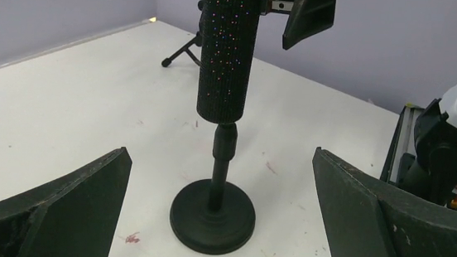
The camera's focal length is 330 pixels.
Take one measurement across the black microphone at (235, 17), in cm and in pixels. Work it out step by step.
True span ≈ 4.0 cm
Edges: (203, 15), (259, 20)
Span in the image = sqrt((259 - 203)^2 + (20 - 15)^2) = 56 px
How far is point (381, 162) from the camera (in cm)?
56.8
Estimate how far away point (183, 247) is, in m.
0.379
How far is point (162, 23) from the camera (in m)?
0.944
